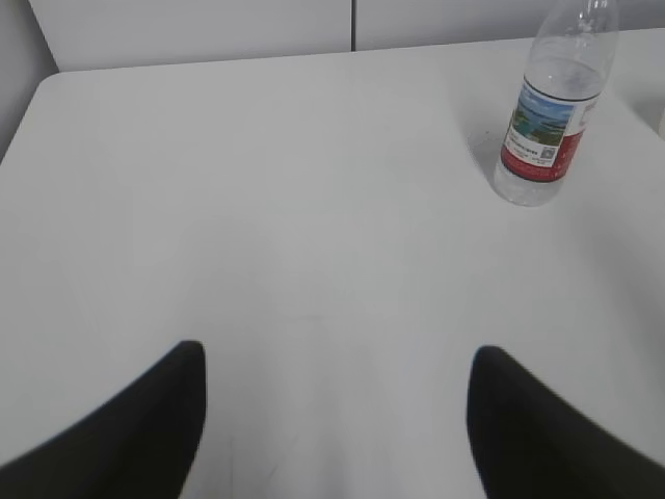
Operator: How far away does the bottle at (x=549, y=114) sit from the point where this was shot? Give it in cm.
Robot: 42.5 cm
Operator: distance from the spot at pixel (x=294, y=283) to the bottle at (x=549, y=114)? Give it in cm.
Robot: 25.7 cm
Operator: Camera-wise, the spot at pixel (x=315, y=449) or the spot at pixel (x=294, y=283), which is closer?
Robot: The spot at pixel (x=315, y=449)
Operator: What is the depth separation between the spot at pixel (x=236, y=214) and the spot at pixel (x=73, y=22), the farther of the two? Give it in cm.
Robot: 16.8 cm
Operator: closer to camera: the spot at pixel (x=635, y=463) or the spot at pixel (x=148, y=270)?
Robot: The spot at pixel (x=635, y=463)
Operator: Give me the direct distance from the spot at pixel (x=315, y=449) to the spot at pixel (x=236, y=214). Give it in cm.
Robot: 24.4 cm
Operator: What's the range from the camera to the spot at pixel (x=79, y=307)? Give it in cm.
Robot: 43.8 cm
Operator: How far is the spot at pixel (x=148, y=270) located from the spot at pixel (x=73, y=22)? Give it in cm.
Robot: 41.7 cm
